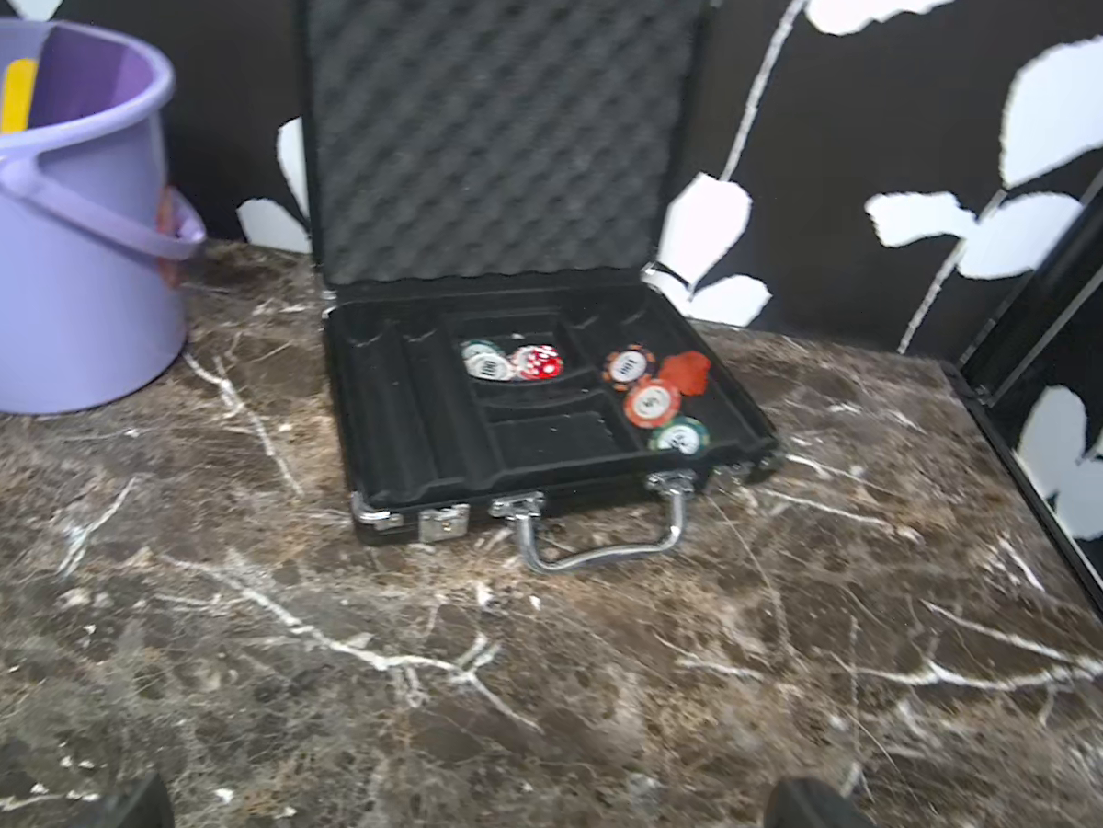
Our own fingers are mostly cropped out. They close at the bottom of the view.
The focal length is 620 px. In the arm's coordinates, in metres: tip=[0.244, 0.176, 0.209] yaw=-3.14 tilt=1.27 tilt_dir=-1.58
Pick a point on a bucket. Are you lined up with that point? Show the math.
Bucket: at (15, 283)
Spot straight below the gripper: below the image
Gap right in the image: about -0.249 m
Gap up in the image: about 0.271 m
Image right, in the arm's axes = (cos(yaw), sin(yaw)) = (cos(-3.14), sin(-3.14)) = (-1.000, -0.002)
Image up, in the arm's axes = (-sin(yaw), cos(yaw)) = (0.002, -1.000)
Move = gap right * image right + gap up * image up = -0.249 * (-1.000, -0.002) + 0.271 * (0.002, -1.000) = (0.250, -0.271) m
New position = tip + move = (0.244, 0.176) + (0.250, -0.271) = (0.494, -0.095) m
Length of the move = sqrt(0.250^2 + (-0.271)^2) = 0.369 m
Lined up (within 0.02 m)? 0.369 >= 0.02, so no
